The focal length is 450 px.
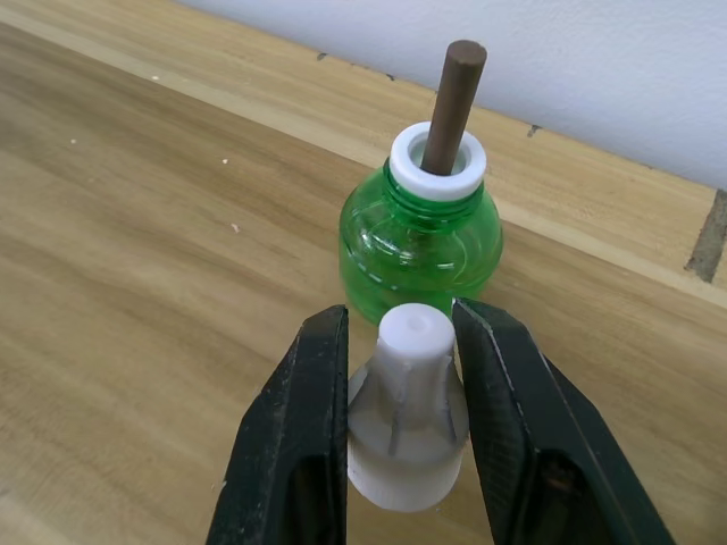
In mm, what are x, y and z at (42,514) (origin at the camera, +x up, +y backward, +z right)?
(-65, -114, -84)

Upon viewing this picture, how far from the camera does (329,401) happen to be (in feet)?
0.214

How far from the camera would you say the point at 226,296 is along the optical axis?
0.150 metres

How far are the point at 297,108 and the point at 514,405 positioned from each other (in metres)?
0.179

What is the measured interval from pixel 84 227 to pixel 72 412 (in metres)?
0.069

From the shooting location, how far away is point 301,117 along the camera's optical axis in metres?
0.204

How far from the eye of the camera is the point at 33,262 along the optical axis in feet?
0.503

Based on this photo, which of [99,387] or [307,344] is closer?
[307,344]

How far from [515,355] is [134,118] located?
195mm

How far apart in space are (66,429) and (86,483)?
17mm

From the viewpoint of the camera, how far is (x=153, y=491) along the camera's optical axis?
118mm

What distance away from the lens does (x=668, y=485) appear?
125 millimetres

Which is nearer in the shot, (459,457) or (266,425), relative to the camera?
(266,425)

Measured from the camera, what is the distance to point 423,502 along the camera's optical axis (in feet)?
0.290

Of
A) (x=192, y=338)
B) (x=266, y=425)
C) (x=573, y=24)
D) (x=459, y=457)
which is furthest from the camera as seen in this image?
(x=573, y=24)

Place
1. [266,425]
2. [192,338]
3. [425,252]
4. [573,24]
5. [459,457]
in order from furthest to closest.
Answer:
[573,24] → [192,338] → [425,252] → [459,457] → [266,425]

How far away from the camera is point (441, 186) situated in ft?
0.317

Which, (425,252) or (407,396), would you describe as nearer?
(407,396)

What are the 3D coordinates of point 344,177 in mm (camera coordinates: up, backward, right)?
(37, -183, -8)

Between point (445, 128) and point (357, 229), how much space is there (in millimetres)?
40

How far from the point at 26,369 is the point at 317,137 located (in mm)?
137

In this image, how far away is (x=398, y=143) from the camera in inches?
4.06

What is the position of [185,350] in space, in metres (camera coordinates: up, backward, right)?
(-0.026, -0.139, -0.056)
